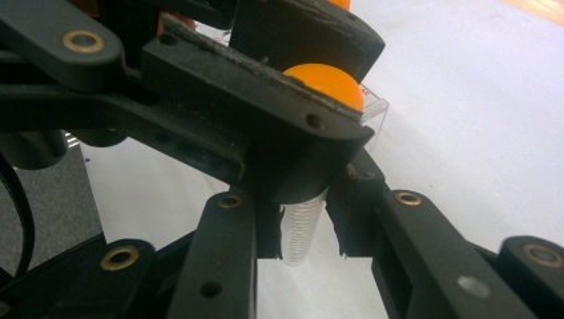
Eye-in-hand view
The ribbed tube at pixel (302, 225) has a depth from the camera of 12.3 cm.
The estimated depth of point (443, 162) from the camera is 22.0 cm.
Comparing point (44, 226) with point (185, 209), the object at greater depth is point (44, 226).
Comparing point (369, 198) and point (527, 177), the more distant object is point (527, 177).
In this image, the depth of point (40, 249) is roughly 88.7 cm.
The distance from the camera to point (543, 218) is 19.2 cm.
The ribbed tube at pixel (302, 225) and point (40, 249) are 110.2 cm apart.
